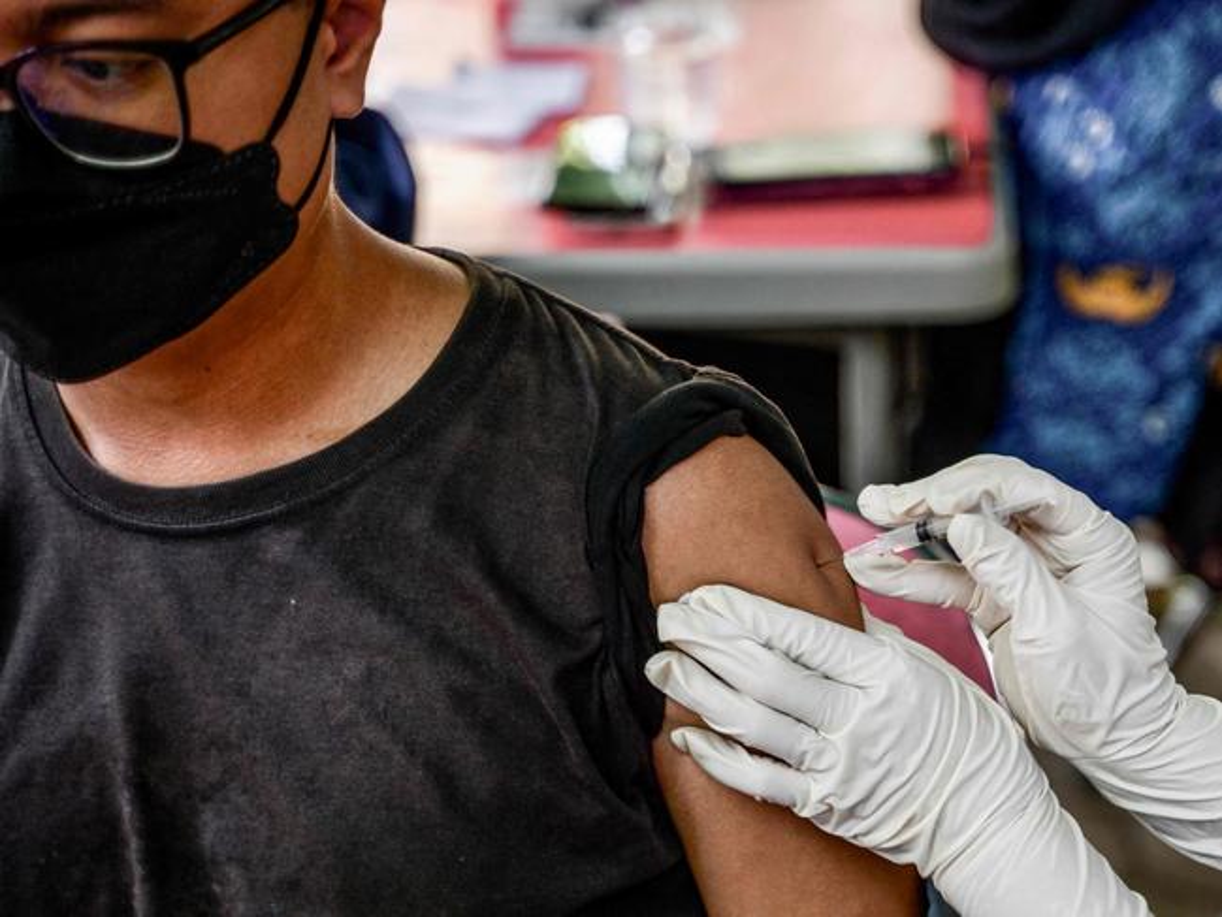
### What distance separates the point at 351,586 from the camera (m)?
1.13 meters, roughly.

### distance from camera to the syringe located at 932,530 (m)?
Estimated at 1.21 meters.

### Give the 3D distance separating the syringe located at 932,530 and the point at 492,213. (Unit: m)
Roughly 0.69 meters.

